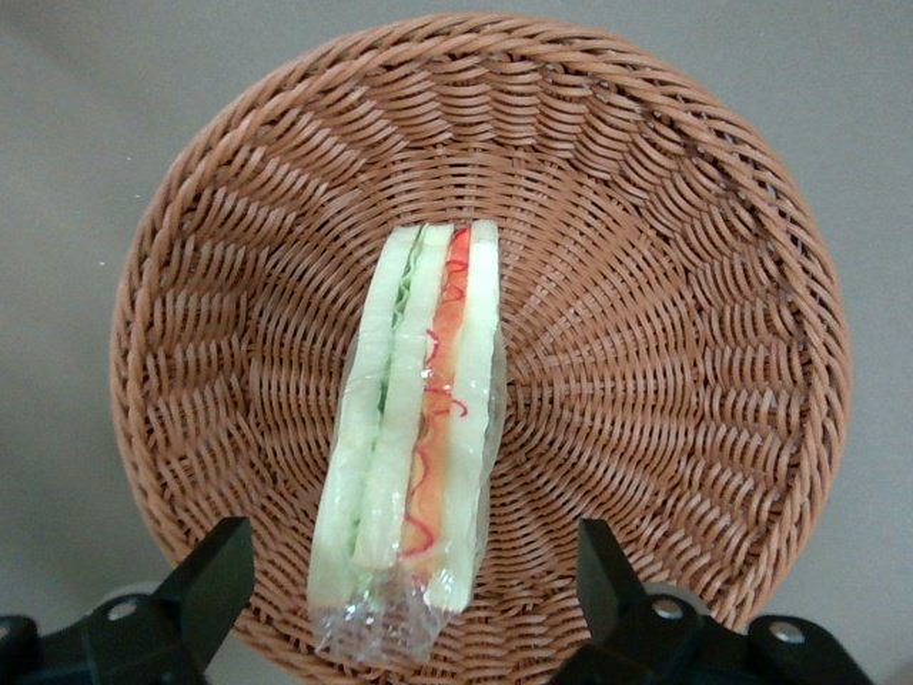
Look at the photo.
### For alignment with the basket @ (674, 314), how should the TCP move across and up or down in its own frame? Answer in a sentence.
It's 109 millimetres right and 53 millimetres up in the gripper's frame.

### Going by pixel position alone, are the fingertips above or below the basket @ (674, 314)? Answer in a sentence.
The fingertips appear below the basket @ (674, 314) in the picture.

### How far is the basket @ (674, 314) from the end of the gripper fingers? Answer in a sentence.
The straight-line distance between the gripper tips and the basket @ (674, 314) is 153 millimetres.

